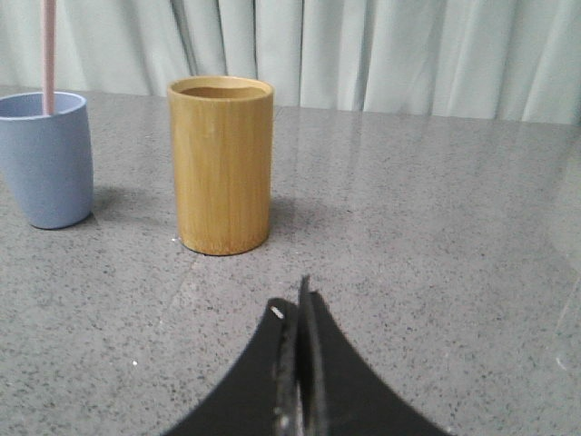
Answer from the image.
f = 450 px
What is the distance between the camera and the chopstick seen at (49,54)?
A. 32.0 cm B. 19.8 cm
A
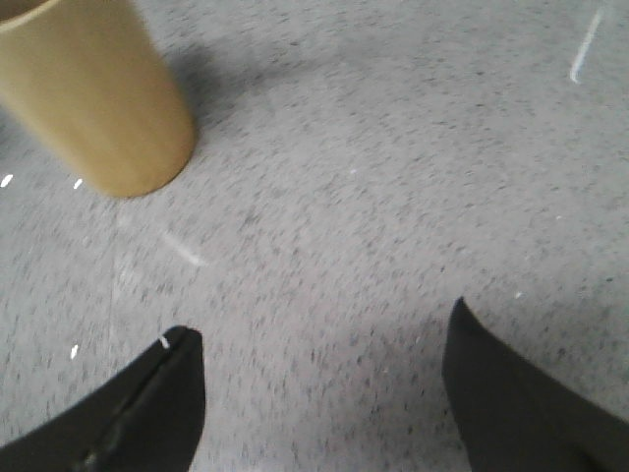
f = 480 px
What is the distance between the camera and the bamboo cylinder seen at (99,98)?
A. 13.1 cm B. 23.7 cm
B
